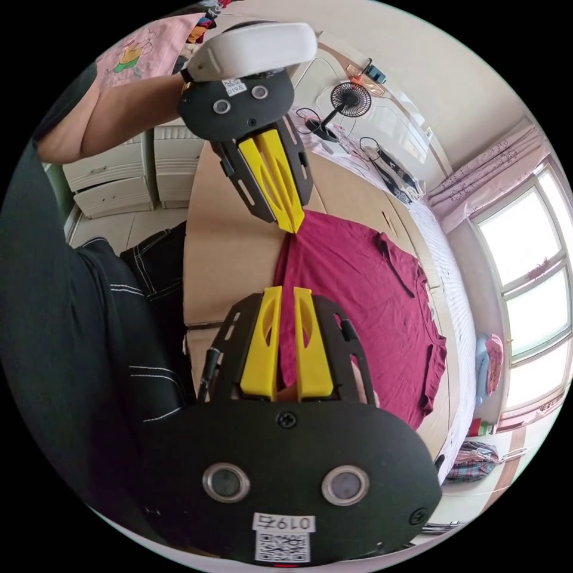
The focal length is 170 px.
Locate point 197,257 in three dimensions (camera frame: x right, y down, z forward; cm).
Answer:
(-15.7, -5.8, 27.4)

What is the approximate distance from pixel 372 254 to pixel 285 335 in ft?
1.266

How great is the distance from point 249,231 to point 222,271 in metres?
0.107

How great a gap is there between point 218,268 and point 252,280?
6.5 centimetres

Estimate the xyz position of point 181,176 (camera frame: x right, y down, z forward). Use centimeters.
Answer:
(-72.4, -78.3, 87.8)

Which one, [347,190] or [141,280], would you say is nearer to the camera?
[141,280]

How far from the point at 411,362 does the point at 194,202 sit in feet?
2.411

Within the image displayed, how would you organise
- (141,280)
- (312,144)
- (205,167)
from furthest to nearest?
(312,144)
(205,167)
(141,280)

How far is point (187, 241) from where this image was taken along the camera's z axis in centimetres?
27.6

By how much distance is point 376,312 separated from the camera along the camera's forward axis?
1.311ft

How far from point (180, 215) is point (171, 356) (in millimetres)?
1373

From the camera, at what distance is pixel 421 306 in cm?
56.4

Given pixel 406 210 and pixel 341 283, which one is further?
pixel 406 210

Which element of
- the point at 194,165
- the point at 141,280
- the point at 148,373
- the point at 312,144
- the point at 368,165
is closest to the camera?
the point at 148,373

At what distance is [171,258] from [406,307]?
2.245ft

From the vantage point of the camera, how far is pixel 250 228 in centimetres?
33.7

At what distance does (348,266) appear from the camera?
0.403 m

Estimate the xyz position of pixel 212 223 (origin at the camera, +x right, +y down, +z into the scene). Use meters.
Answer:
(-0.148, -0.134, 0.307)

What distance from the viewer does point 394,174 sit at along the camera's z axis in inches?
39.06

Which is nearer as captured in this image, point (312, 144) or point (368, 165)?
point (312, 144)

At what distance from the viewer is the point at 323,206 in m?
0.463

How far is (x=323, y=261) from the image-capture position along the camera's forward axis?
370 millimetres

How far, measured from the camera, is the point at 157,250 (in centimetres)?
28.5
